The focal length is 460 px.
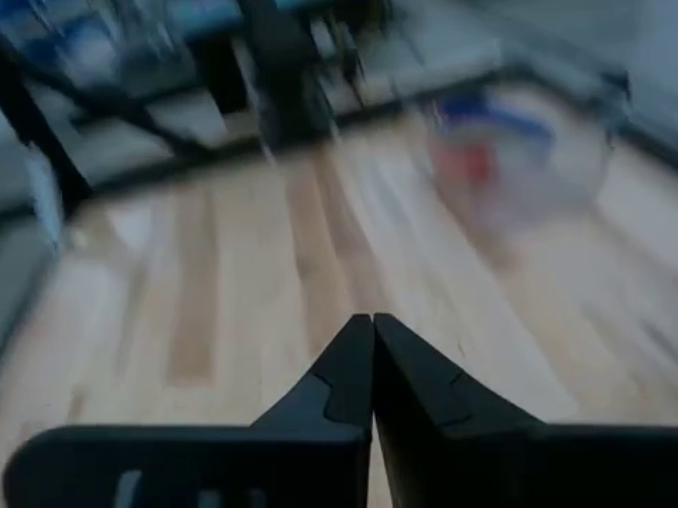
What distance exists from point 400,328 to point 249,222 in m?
0.481

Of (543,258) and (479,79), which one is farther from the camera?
(479,79)

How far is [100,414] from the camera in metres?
0.378

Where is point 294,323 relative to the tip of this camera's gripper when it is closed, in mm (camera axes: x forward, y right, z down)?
(305, -48, 44)

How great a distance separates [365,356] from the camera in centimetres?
8.1

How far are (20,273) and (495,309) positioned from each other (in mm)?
580

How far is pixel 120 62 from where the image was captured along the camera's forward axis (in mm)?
1027

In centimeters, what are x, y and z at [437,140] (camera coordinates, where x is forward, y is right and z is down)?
(52.7, 11.2, -12.9)

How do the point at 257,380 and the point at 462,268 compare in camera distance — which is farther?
the point at 462,268

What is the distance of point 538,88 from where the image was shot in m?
0.666

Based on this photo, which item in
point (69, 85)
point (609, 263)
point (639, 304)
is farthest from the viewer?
point (69, 85)

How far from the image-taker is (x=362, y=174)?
0.590 metres

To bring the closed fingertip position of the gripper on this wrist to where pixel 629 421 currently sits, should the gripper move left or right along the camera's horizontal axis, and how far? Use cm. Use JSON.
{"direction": "right", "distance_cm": 17.5}

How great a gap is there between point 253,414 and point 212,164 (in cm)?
45.8

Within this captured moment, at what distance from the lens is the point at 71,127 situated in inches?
33.05

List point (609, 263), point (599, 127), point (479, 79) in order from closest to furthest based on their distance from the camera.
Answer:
point (609, 263) < point (599, 127) < point (479, 79)

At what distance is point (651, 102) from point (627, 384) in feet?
1.351

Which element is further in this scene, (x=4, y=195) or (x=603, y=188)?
(x=4, y=195)

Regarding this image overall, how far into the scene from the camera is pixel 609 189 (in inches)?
18.36

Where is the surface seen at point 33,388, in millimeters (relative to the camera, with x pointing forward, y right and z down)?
(415, -283, 125)

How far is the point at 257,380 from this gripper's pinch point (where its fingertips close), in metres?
0.287

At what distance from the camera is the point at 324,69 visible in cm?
66.8

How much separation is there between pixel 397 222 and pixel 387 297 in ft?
0.365

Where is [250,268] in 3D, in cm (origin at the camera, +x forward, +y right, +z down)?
(48.6, -9.3, 1.6)

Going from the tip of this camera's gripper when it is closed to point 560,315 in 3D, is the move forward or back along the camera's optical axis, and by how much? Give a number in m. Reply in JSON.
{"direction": "forward", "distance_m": 0.254}

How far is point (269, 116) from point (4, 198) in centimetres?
46.6

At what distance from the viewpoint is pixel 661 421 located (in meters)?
0.288
